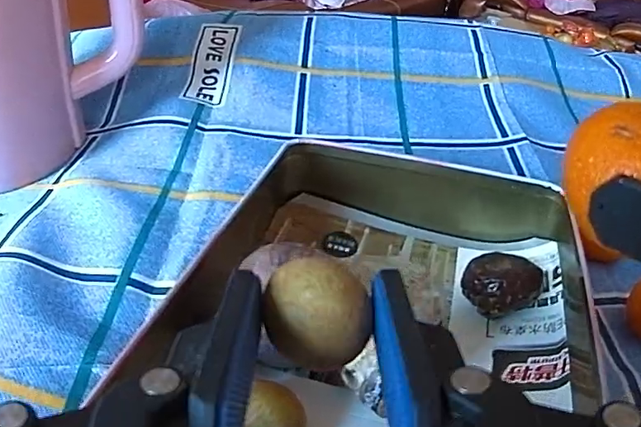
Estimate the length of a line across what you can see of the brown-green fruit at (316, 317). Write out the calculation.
True size ≈ 2.8 cm
Opposite edges: (316, 252), (316, 371)
Size in the image = 371 - 252 = 119 px
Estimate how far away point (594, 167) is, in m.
0.118
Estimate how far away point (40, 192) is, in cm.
28.5
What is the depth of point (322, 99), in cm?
39.5
